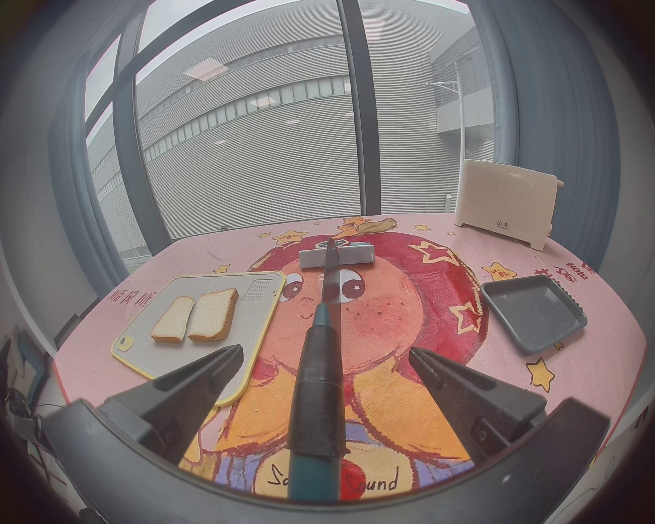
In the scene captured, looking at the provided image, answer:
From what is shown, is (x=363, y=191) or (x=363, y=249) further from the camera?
(x=363, y=191)

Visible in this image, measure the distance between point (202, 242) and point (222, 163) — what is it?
692 millimetres

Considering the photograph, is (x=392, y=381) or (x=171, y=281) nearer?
(x=392, y=381)

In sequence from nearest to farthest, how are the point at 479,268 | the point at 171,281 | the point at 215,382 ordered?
1. the point at 215,382
2. the point at 479,268
3. the point at 171,281

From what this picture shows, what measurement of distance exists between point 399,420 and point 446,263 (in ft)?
0.75

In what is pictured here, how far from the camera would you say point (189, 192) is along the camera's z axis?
106.0 cm

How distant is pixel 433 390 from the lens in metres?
0.07

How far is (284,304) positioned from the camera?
0.21 metres

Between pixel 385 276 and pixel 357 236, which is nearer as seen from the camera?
pixel 385 276

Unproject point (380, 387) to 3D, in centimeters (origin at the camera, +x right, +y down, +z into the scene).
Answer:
(4.2, 9.7, 11.9)

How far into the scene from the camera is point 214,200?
110.8cm

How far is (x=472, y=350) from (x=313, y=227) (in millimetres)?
401

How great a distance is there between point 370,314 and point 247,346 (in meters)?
0.13

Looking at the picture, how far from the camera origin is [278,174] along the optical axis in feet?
3.21

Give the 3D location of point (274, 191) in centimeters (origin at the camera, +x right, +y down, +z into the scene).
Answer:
(-32.5, -44.7, 104.3)

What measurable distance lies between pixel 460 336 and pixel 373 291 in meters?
0.11

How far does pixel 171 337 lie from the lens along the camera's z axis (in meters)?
0.16

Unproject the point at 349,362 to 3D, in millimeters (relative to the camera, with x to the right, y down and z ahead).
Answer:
(20, 86, 142)

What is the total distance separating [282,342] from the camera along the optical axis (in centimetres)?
16.6

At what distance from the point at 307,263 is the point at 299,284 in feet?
0.14

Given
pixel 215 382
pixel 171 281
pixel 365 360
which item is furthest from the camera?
pixel 171 281

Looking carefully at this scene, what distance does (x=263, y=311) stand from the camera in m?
0.20

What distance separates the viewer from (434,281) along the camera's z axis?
0.705ft
